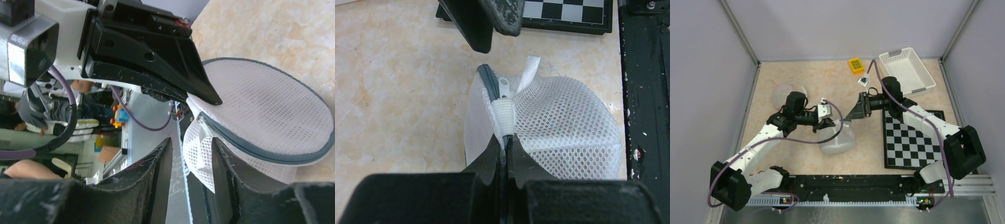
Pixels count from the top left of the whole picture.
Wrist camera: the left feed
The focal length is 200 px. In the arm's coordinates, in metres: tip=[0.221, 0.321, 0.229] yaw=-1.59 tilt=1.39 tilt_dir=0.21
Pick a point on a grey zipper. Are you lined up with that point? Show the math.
Grey zipper: at (279, 156)
Going straight down, the gripper lands at: (315, 168)
Gap right in the picture: about 0.030 m, ignoring height (the point only appears left of the landing spot because of the viewpoint)
Gap up in the picture: about -0.007 m, ignoring height (the point only appears above the landing spot because of the viewpoint)
Picture right, in the arm's axes = (cos(yaw), sin(yaw)) = (cos(-1.59), sin(-1.59)) = (-0.019, -1.000)
Picture up, in the arm's axes = (-sin(yaw), cos(yaw)) = (1.000, -0.019)
Move = gap right * picture right + gap up * picture up = 0.030 * (-0.019, -1.000) + (-0.007) * (1.000, -0.019) = (-0.008, -0.030) m
New position = tip + move = (0.221, 0.321) + (-0.008, -0.030) = (0.213, 0.291) m
Distance to move = sqrt((-0.008)^2 + (-0.030)^2) = 0.031 m
Lined up (within 0.02 m)? 0.031 >= 0.02, so no
